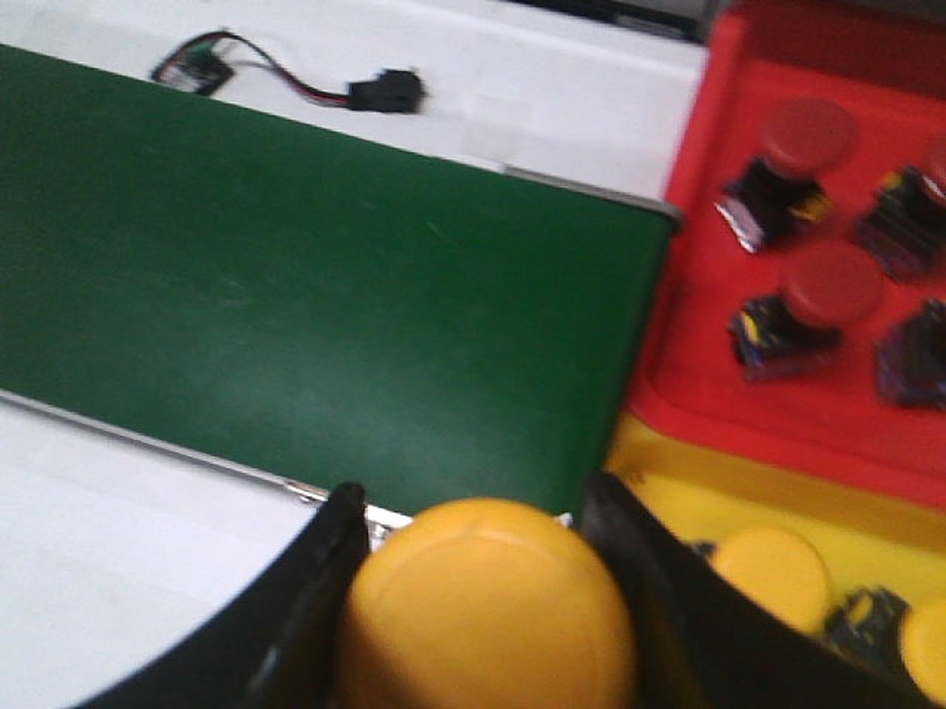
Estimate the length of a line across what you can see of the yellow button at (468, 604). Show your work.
True size ≈ 3.3 cm
Edge pixels: (346, 604), (624, 604)
Size in pixels = 624 - 346 = 278 px
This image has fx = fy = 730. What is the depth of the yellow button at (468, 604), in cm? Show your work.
Distance from the camera = focal length · true size / size in pixels = 730 · 3.3 / 278 = 8.7 cm
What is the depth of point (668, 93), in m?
0.405
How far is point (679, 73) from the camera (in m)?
0.410
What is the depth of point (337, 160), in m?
0.312
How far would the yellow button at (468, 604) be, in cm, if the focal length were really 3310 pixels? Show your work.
Distance from the camera = focal length · true size / size in pixels = 3310 · 3.3 / 278 = 39.3 cm
